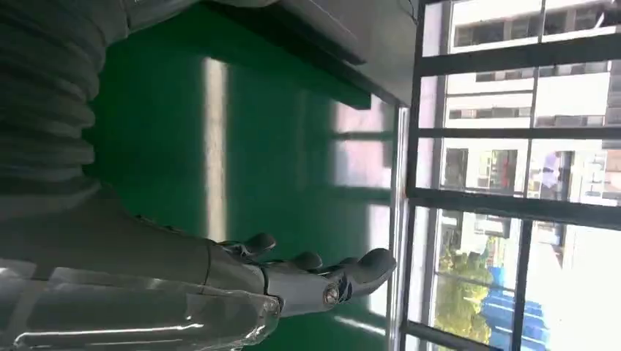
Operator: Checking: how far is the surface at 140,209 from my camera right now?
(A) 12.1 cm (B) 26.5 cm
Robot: (B)
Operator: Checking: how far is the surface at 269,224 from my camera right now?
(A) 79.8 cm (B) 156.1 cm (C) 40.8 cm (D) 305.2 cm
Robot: (C)
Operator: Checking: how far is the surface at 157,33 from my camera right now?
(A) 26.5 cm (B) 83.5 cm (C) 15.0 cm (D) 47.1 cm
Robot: (A)
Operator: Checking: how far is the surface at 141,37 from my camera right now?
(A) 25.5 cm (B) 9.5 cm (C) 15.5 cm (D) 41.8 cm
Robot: (A)
